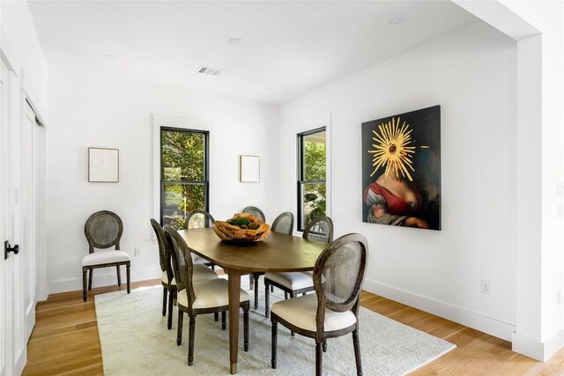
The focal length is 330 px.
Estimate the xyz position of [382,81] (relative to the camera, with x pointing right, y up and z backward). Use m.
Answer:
(1.18, 1.26, -3.88)

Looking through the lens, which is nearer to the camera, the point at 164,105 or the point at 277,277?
the point at 277,277

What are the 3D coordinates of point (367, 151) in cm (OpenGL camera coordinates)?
(103, 45, -398)

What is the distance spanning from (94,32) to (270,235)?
259 centimetres

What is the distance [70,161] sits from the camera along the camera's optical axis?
4090mm

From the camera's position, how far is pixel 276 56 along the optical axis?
3.68 m

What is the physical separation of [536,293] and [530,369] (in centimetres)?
53

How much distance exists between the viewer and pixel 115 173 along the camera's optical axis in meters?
4.34

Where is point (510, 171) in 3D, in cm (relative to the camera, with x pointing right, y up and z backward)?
(190, 14, -273)

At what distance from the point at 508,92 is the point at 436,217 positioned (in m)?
1.25

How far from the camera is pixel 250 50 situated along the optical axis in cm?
351

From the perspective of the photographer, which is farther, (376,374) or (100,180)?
(100,180)

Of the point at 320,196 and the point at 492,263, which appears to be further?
the point at 320,196

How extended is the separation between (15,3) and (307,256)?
2.66 meters

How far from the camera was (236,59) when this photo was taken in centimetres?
374

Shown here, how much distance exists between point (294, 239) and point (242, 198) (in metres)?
2.32

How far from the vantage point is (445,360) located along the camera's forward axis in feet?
7.91

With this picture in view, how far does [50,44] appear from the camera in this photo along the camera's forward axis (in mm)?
3338

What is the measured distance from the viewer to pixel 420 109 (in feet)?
11.2

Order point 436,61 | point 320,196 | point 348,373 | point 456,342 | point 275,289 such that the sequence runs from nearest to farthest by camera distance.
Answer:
point 348,373
point 456,342
point 436,61
point 275,289
point 320,196

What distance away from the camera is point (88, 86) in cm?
420

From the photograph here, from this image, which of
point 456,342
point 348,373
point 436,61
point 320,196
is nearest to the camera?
point 348,373

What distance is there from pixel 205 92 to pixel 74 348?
12.1 feet
